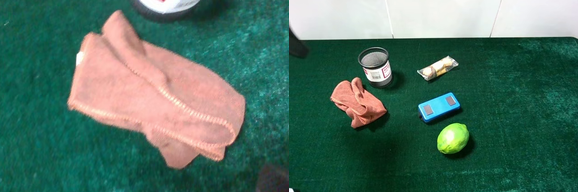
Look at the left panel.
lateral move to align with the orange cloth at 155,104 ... right by 3.6 centimeters
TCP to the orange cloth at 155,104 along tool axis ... 18.2 centimeters
